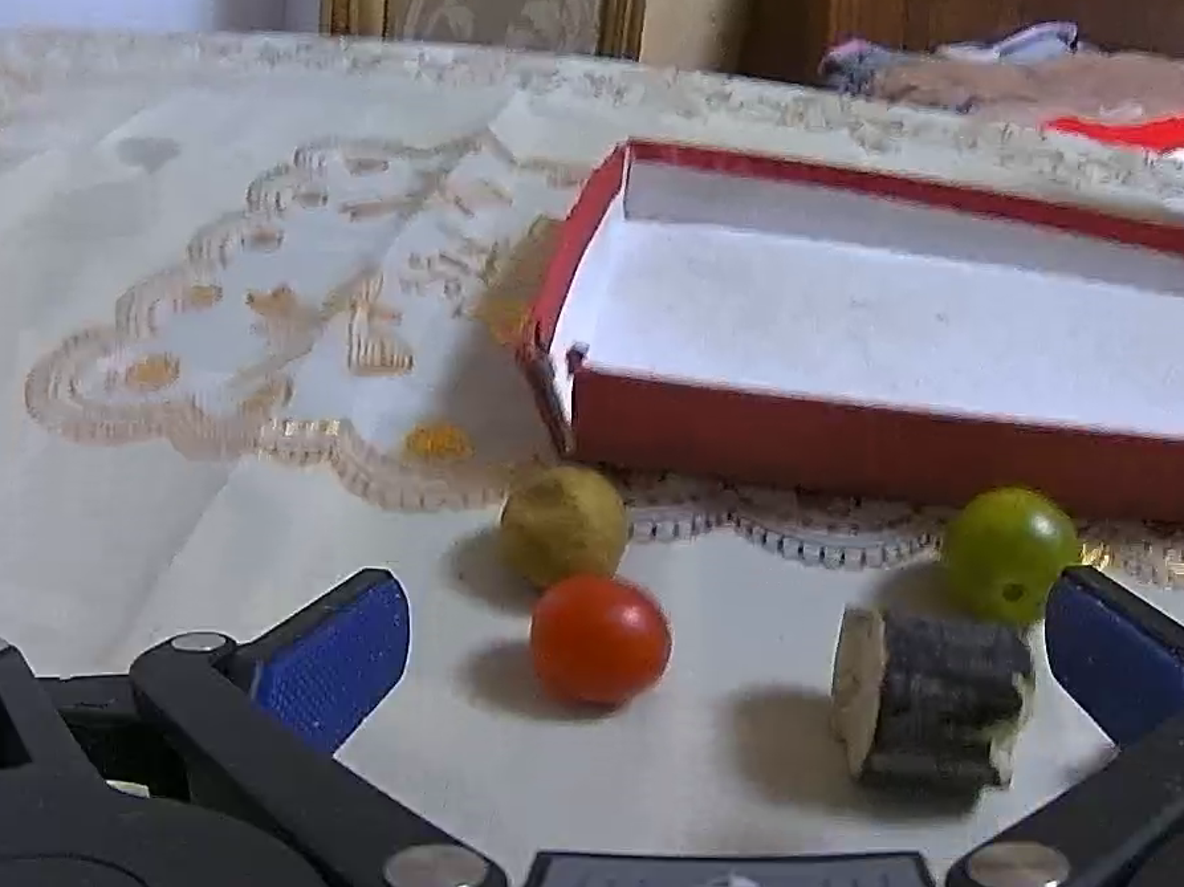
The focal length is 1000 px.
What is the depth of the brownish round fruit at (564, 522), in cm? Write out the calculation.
Physical size ~ 2.9 cm
Edge pixels: (500, 535), (628, 511)
Size in the image = sqrt((628 - 500)**2 + (535 - 511)**2) = 130 px
Depth = focal length * physical size / size in the image = 1000 * 2.9 / 130 = 22.3 cm
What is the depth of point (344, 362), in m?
0.286
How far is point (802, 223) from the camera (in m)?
0.429
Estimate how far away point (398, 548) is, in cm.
22.3
